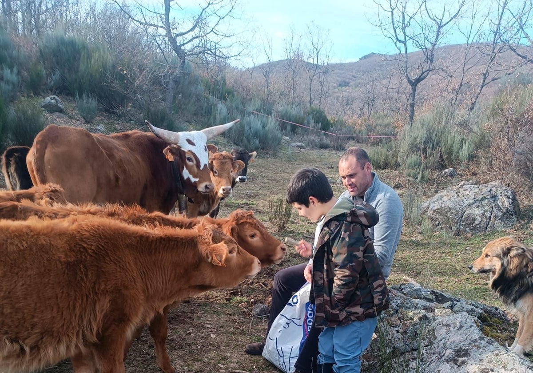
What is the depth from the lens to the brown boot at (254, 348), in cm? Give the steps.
Opposite edges: (244, 350), (263, 348)
True span across the view: about 18.7 cm
Span in pixels = sqrt((263 - 244)^2 + (350 - 348)^2) = 19 px
Focal length: about 410 px
Distance = focal length * true span / span in pixels = 410 * 18.7 / 19 = 403.5 cm
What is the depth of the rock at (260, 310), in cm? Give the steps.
Opposite edges: (252, 310), (269, 310)
True span across the view: about 20.4 cm
Span in pixels = 269 - 252 = 17 px
Distance = focal length * true span / span in pixels = 410 * 20.4 / 17 = 492.0 cm
